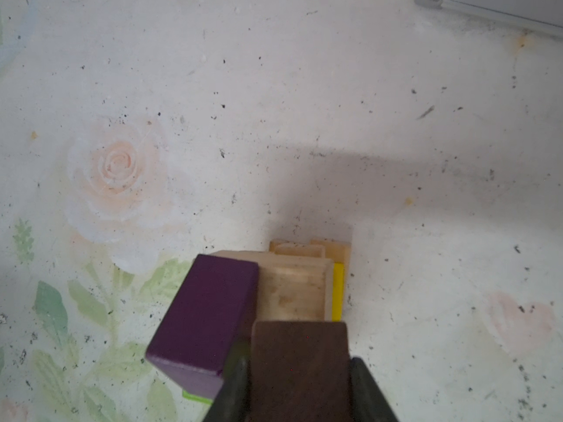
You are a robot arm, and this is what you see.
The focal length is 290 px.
Say which is more distant from the camera: the dark-brown block at <298, 378> or point <227, 208>.
point <227, 208>
Where along the depth axis is point <406, 409>, counting from the camera in cm?
17.7 cm
Between point <460, 387> and the dark-brown block at <298, 378>, how far is it in cm?
14.1 cm
What's the z-distance of point <304, 295> from the camera in cm?
11.8 cm
